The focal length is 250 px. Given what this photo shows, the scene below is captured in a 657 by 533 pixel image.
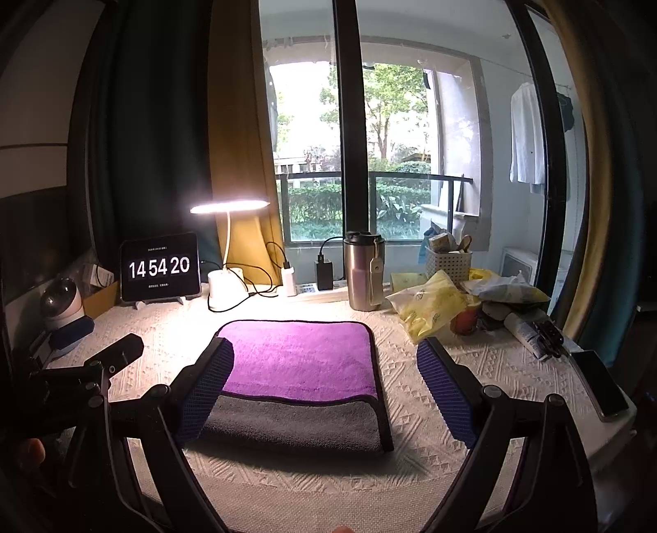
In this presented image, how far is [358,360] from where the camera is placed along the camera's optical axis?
0.377 m

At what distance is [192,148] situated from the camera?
535 mm

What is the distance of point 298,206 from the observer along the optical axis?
2.054 m

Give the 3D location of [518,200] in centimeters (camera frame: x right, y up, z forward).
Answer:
(185.7, 65.4, 185.7)

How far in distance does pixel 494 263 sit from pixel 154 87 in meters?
2.750

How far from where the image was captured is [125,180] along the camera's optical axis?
55.6cm

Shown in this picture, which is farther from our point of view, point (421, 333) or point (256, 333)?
point (256, 333)

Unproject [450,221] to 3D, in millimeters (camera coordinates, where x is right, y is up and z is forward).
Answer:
(1200, 446, 2190)

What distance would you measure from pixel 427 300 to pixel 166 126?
748 millimetres

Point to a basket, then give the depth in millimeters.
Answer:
[447,262], 546 millimeters

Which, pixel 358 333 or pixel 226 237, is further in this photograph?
pixel 226 237

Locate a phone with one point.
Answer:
(600, 385)

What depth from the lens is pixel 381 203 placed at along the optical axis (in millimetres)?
2250

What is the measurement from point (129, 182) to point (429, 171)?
2485mm

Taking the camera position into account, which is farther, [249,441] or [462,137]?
[462,137]

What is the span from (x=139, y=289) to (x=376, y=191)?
2043 mm

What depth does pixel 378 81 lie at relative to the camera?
1.819 meters

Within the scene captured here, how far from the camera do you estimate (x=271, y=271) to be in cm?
64.4

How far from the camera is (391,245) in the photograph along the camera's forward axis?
2.394m
